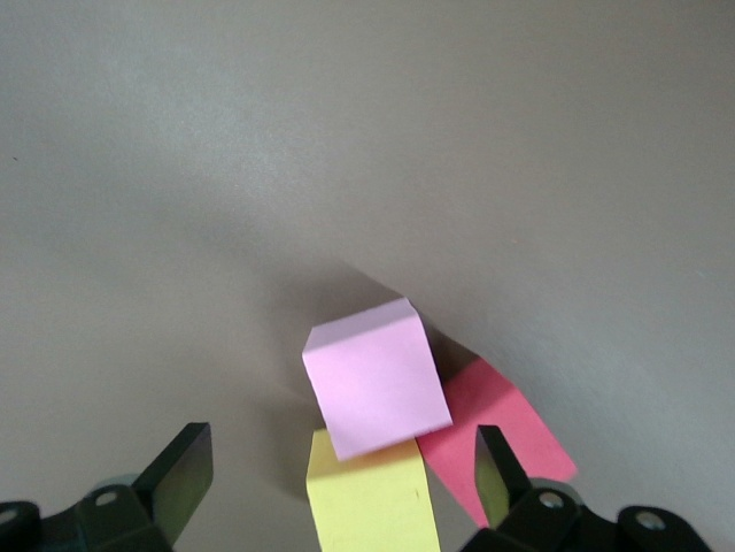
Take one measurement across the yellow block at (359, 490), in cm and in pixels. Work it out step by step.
True size ≈ 6.3 cm
Edges: (307, 490), (427, 490)
Apparent size = 427 − 307 = 120 px
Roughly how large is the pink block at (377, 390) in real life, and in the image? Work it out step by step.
True size ≈ 7.5 cm
Edges: (353, 315), (395, 442)
Apparent size = √((395 − 353)² + (442 − 315)²) = 134 px
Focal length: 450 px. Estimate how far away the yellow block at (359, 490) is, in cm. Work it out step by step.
Depth = focal length × true size ÷ apparent size = 450 × 6.3 ÷ 120 = 23.6 cm
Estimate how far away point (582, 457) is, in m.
0.30
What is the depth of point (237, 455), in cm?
28.6
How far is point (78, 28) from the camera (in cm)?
25.1
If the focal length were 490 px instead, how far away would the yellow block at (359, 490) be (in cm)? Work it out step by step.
Depth = focal length × true size ÷ apparent size = 490 × 6.3 ÷ 120 = 25.7 cm
